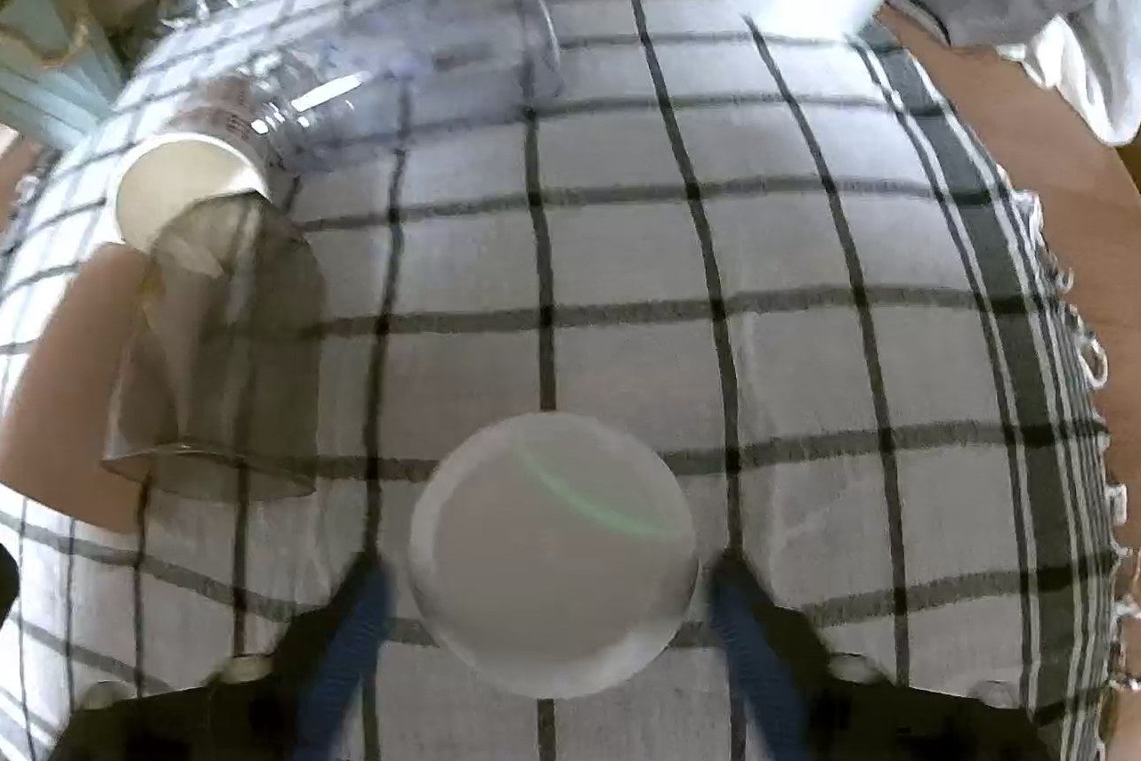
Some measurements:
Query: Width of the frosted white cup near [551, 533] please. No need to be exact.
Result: ~2 inches
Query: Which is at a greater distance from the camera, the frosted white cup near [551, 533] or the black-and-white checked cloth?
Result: the black-and-white checked cloth
